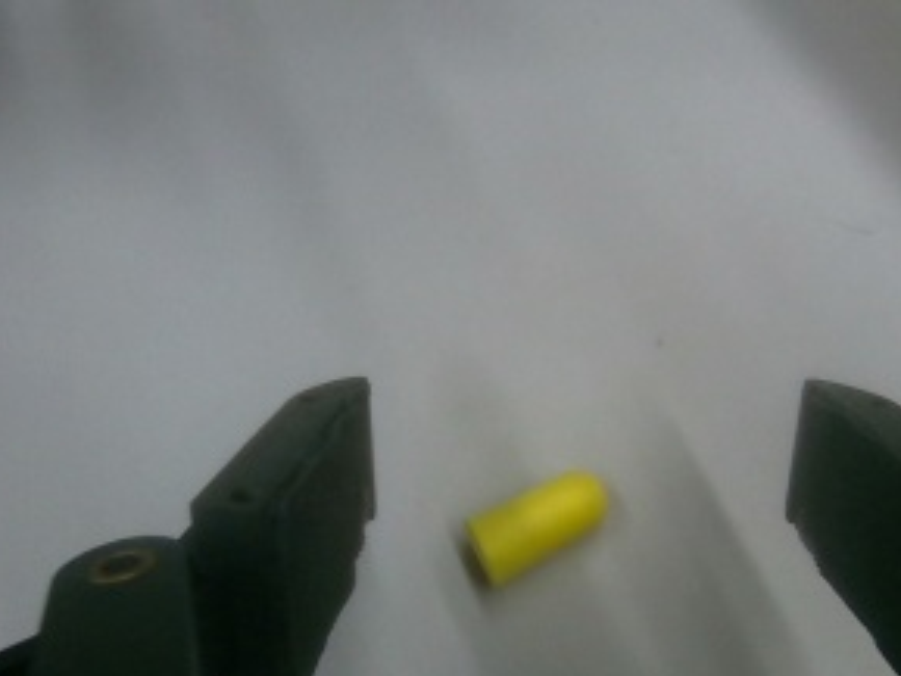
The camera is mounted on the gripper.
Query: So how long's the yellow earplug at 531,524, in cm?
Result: 2.4 cm
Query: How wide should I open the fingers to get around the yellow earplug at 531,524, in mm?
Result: 11 mm
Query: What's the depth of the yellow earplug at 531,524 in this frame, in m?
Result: 0.111 m
